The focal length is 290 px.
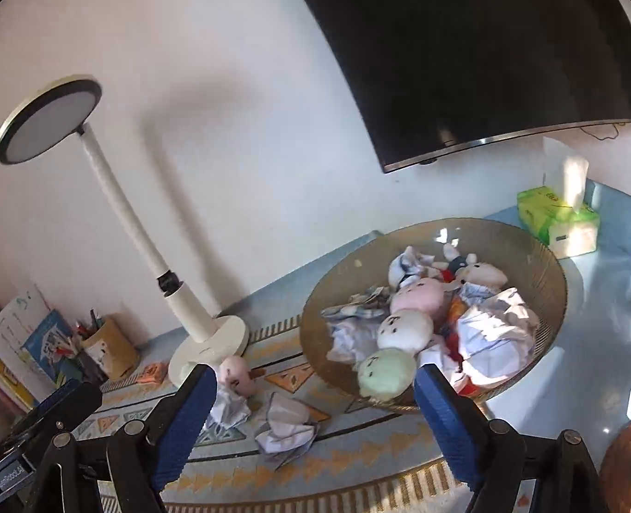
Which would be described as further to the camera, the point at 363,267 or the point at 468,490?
the point at 363,267

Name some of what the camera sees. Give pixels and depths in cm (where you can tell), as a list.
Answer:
- round woven bowl [537,250]: 23.6 cm
- green tissue box [558,215]
- white desk lamp [209,337]: 44.3 cm

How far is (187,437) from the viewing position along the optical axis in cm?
7.2

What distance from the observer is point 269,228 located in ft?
1.510

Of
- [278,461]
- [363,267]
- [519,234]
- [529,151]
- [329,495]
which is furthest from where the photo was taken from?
[529,151]

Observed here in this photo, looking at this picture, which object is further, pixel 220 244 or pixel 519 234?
pixel 220 244

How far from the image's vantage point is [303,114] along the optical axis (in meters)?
0.390

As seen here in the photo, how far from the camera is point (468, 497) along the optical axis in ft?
0.422

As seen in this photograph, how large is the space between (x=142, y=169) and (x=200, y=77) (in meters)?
0.177

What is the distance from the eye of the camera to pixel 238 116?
1.262ft

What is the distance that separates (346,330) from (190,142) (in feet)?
1.197

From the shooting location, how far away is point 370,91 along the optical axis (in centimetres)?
29.3

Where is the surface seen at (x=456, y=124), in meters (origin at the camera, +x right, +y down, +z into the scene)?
(0.176, -0.173, 0.304)

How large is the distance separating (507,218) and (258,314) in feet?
1.571

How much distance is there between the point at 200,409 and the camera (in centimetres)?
8.5

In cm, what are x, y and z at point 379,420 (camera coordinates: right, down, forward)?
(6.0, 14.9, 22.7)

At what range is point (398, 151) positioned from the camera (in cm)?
32.1

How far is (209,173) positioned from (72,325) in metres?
0.538
